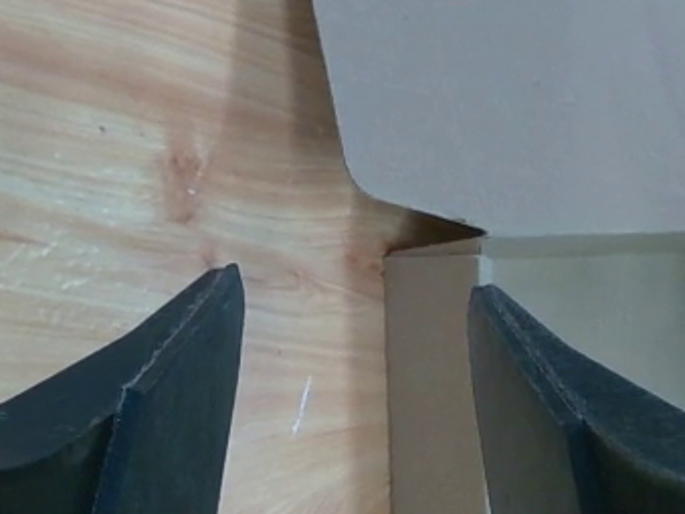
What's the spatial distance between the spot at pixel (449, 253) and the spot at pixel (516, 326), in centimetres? 18.4 centimetres
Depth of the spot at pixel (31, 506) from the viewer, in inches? 2.3 inches
